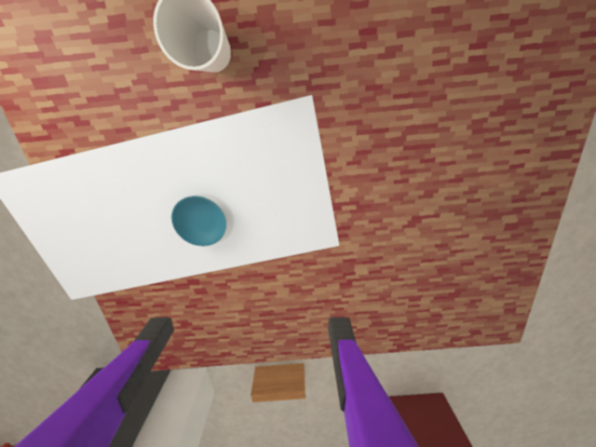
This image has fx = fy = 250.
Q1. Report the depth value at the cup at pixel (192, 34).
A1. 36.3 centimeters

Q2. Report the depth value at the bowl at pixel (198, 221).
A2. 48.4 centimeters

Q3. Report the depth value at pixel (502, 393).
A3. 192.6 centimeters

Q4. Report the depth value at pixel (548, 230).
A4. 50.3 centimeters

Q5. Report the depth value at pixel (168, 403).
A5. 156.8 centimeters

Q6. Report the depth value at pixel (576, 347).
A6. 175.1 centimeters

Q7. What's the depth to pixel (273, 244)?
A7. 50.9 centimeters

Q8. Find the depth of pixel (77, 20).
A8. 36.8 centimeters

